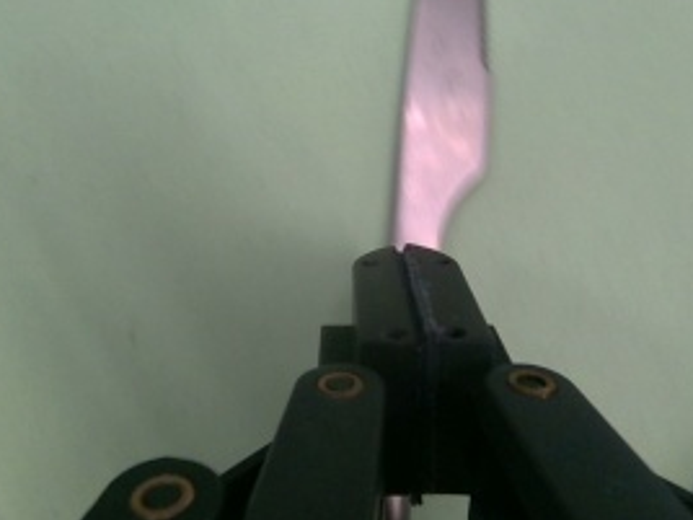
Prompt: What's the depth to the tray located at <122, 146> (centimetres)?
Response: Roughly 14.7 cm

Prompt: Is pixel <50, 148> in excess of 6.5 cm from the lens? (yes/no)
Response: Yes

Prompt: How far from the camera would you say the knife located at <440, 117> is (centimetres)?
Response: Roughly 13.7 cm

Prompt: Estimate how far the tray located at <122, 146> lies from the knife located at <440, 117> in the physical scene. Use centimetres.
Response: Roughly 8.2 cm

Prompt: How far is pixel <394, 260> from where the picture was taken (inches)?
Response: Roughly 4.2 in

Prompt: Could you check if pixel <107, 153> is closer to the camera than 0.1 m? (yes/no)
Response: No

